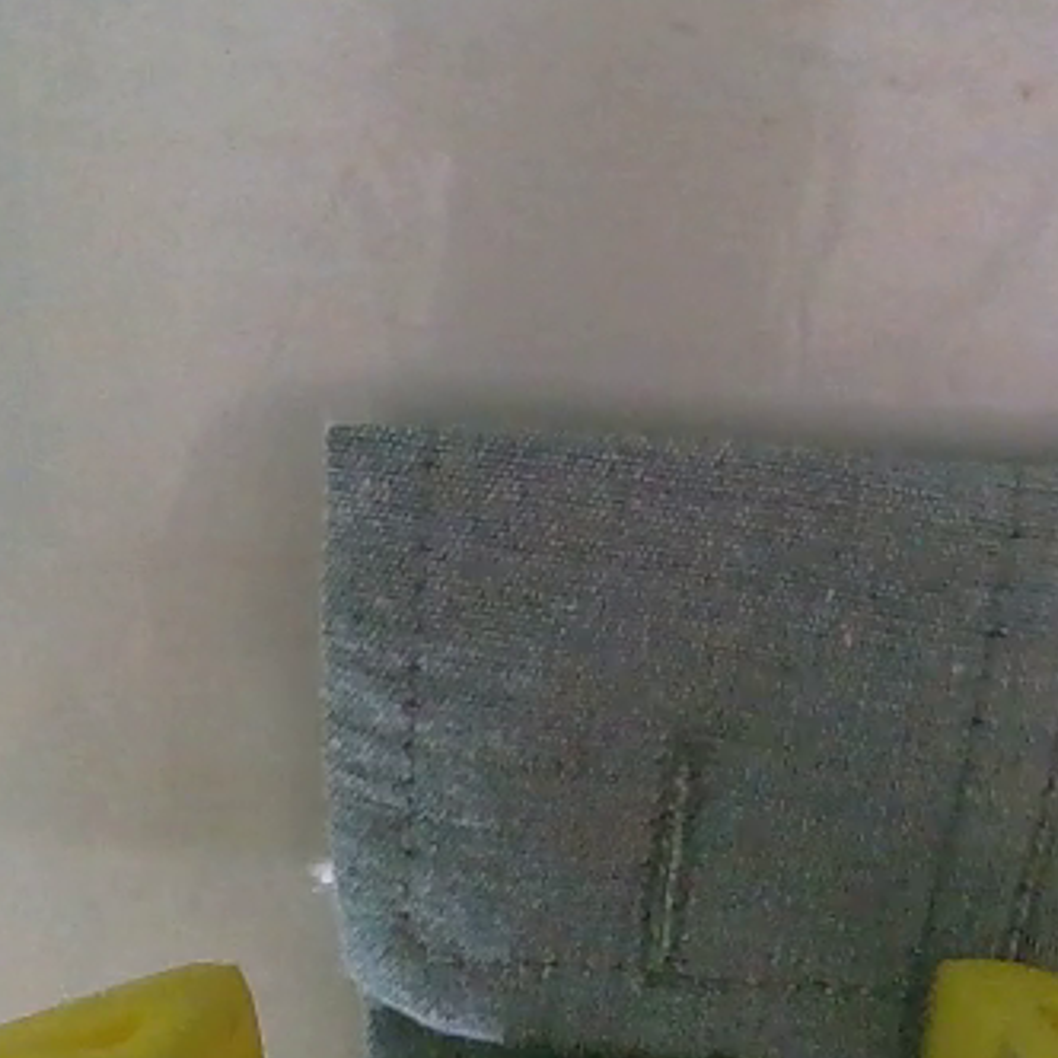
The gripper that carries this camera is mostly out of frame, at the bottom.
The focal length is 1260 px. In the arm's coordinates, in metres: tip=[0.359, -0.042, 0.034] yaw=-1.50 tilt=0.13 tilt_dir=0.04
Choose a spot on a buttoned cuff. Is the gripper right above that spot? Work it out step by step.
Buttoned cuff: pixel (664, 756)
Where the gripper would land: (589, 1023)
Offset right in the image ≈ 0.005 m
Offset up in the image ≈ 0.021 m
Image right, in the arm's axes = (cos(yaw), sin(yaw)) = (cos(-1.50), sin(-1.50)) = (0.071, -0.997)
Image up, in the arm's axes = (-sin(yaw), cos(yaw)) = (0.997, 0.071)
Move = offset right × image right + offset up × image up = 0.005 × (0.071, -0.997) + 0.021 × (0.997, 0.071) = (0.021, -0.003) m
Target = tip + move = (0.359, -0.042) + (0.021, -0.003) = (0.380, -0.045) m
Distance to move = √(0.021² + (-0.003)²) = 0.021 m
Lined up (within 0.02 m)? 0.021 ≥ 0.02, so no
